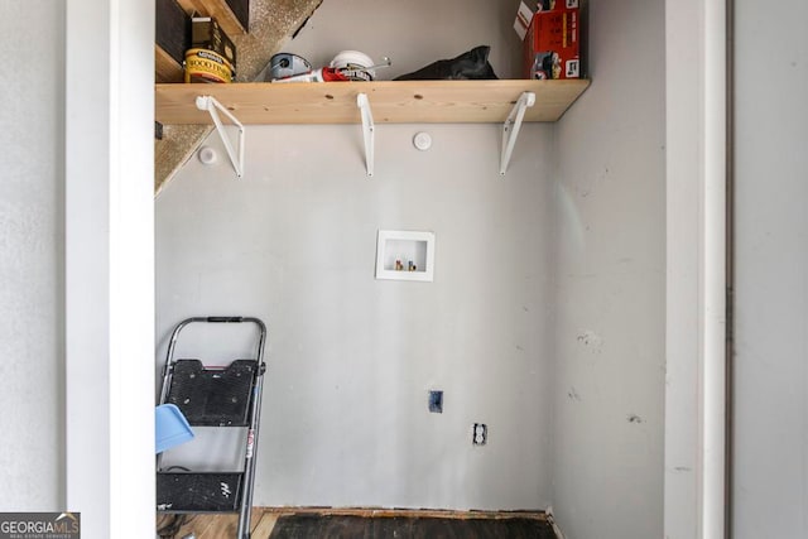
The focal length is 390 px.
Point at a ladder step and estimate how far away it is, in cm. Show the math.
Location: (212, 393)
Edge pixels: (169, 390), (250, 395)
Size in the image = sqrt((250 - 169)^2 + (395 - 390)^2) = 81 px
Physical size ≈ 31.3 cm
Depth = focal length * physical size / size in the image = 390 * 31.3 / 81 = 150.7 cm
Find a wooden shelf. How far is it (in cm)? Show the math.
Location: (379, 99)
Edge pixels: (155, 102), (576, 99)
Size in the image = sqrt((576 - 155)^2 + (102 - 99)^2) = 421 px
Physical size ≈ 150.6 cm
Depth = focal length * physical size / size in the image = 390 * 150.6 / 421 = 139.5 cm
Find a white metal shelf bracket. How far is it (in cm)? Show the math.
Location: (220, 128)
Edge pixels: (207, 96), (243, 173)
Size in the image = sqrt((243 - 207)^2 + (173 - 96)^2) = 85 px
Physical size ≈ 30.1 cm
Depth = focal length * physical size / size in the image = 390 * 30.1 / 85 = 138.1 cm
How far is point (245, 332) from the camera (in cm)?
161.8
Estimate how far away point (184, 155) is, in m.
1.61
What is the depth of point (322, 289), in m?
1.60
